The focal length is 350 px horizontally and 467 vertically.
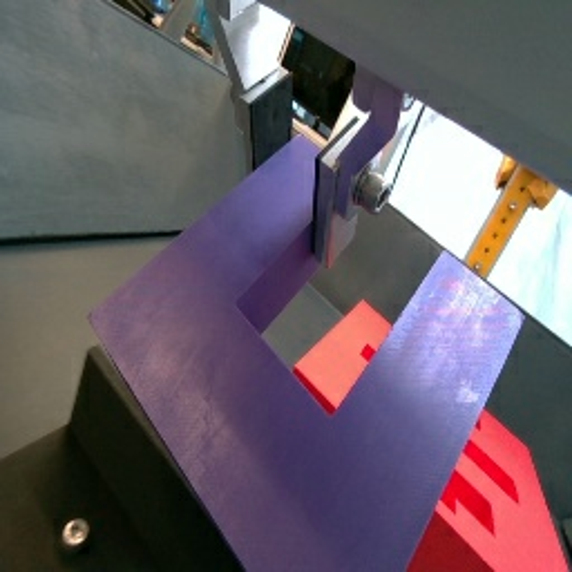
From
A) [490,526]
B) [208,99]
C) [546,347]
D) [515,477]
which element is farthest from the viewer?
[208,99]

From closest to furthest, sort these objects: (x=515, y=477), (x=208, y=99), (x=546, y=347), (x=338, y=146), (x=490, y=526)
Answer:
(x=338, y=146), (x=490, y=526), (x=515, y=477), (x=546, y=347), (x=208, y=99)

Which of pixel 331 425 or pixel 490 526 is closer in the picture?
pixel 331 425

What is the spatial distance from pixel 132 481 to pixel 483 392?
0.555 ft

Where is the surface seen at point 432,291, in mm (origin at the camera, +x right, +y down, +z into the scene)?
(75, 2, 171)

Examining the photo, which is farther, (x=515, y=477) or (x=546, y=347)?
(x=546, y=347)

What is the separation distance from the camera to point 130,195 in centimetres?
38.5

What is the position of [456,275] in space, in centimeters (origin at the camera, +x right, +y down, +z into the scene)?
(9.0, -0.4, 17.5)

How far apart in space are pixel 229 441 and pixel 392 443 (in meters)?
0.064

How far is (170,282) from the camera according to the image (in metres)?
0.169

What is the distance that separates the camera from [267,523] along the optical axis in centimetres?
12.3

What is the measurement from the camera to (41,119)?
1.016 feet

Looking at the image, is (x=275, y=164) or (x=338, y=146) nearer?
(x=338, y=146)

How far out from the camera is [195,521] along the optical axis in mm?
161

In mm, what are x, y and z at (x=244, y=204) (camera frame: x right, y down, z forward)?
(-19, -34, 193)

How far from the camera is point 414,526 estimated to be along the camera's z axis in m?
0.124

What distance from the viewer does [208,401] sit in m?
0.143

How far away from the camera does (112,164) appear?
14.60 inches

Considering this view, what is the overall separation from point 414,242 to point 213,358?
449 mm

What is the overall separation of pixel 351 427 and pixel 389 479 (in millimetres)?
19

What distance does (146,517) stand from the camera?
174mm

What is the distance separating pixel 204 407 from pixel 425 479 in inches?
3.47

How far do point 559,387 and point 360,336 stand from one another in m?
0.300
